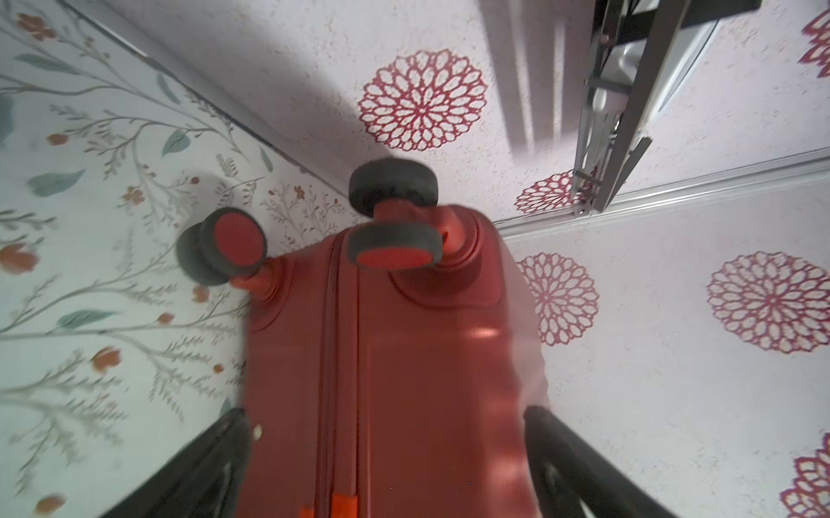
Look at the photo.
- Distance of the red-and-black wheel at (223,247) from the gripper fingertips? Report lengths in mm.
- About 187 millimeters straight-line.
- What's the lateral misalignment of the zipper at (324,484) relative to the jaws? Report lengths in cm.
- That's 4.4 centimeters left.
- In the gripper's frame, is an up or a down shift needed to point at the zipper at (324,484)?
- Go down.
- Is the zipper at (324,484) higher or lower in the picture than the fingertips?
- In the picture, the zipper at (324,484) appears lower than the fingertips.
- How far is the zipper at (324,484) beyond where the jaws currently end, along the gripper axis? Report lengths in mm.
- Around 39 millimeters forward.
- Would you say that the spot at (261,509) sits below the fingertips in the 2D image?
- Yes.
